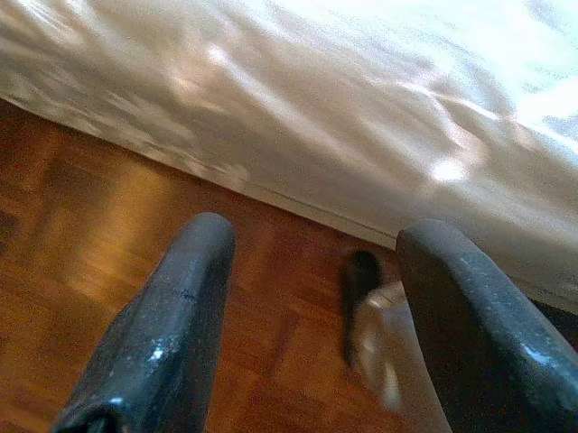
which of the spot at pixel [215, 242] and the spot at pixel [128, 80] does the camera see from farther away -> The spot at pixel [128, 80]
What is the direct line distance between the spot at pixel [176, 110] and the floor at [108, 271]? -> 0.521 metres
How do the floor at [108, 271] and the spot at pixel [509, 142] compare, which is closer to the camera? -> The spot at pixel [509, 142]
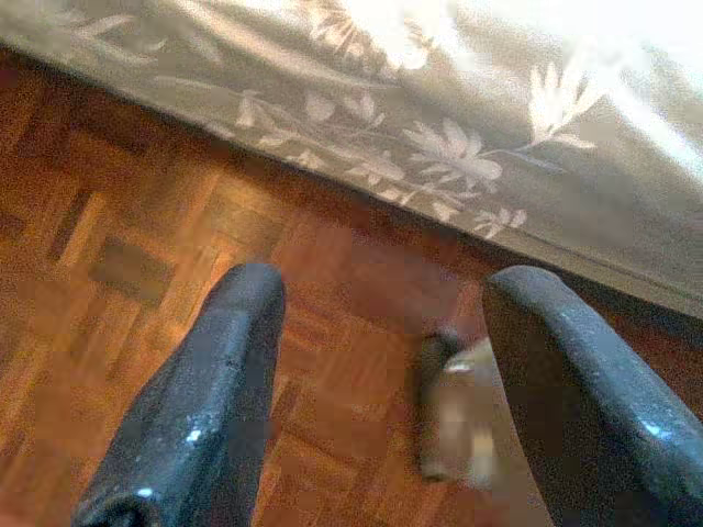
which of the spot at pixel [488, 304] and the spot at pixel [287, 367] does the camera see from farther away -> The spot at pixel [287, 367]
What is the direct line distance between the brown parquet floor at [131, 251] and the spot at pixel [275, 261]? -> 0.238 metres
